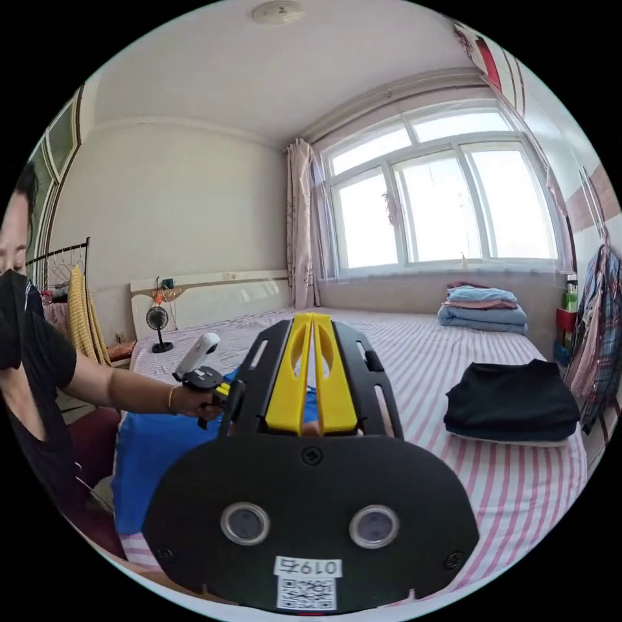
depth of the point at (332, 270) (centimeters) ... 346
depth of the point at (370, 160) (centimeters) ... 254
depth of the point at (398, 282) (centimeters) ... 244
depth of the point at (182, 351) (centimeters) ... 152
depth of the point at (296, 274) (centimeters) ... 337
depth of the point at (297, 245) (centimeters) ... 329
